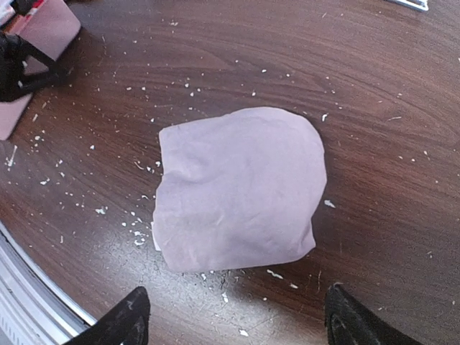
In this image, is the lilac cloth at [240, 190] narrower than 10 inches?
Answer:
yes
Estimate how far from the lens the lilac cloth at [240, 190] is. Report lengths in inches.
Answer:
That's 5.8 inches.
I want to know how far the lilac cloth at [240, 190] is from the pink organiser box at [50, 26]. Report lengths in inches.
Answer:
roughly 13.7 inches
